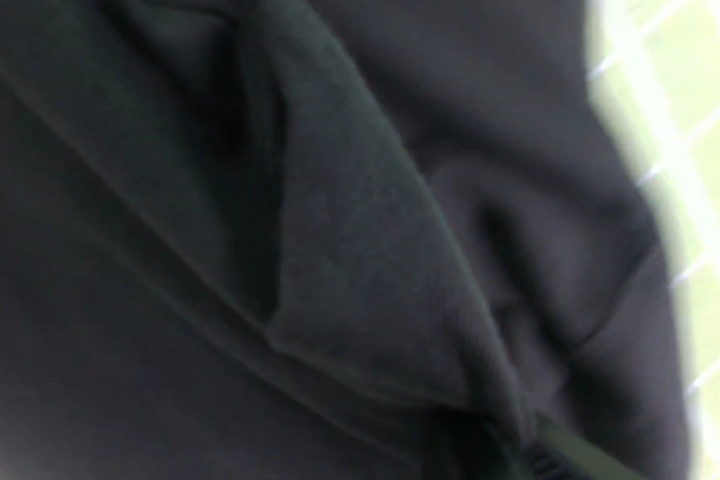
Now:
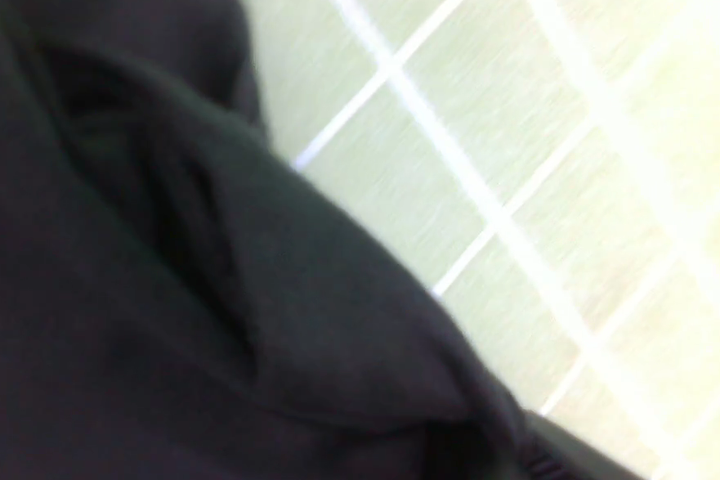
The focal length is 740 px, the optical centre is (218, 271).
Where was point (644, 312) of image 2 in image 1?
out of view
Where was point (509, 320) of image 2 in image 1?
out of view
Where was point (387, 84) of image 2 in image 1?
out of view
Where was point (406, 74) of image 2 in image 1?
out of view
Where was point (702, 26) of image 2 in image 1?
out of view
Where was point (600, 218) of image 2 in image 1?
out of view
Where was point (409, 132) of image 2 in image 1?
out of view
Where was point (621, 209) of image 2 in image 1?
out of view
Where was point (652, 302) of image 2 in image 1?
out of view
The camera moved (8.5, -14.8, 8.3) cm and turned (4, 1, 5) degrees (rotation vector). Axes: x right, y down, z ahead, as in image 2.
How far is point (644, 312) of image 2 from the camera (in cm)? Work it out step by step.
In image 1: out of view, so can't triangulate
Depth by eye: about 20.1 cm
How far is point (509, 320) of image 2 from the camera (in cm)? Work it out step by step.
In image 1: out of view, so can't triangulate
Depth by eye: about 18.8 cm
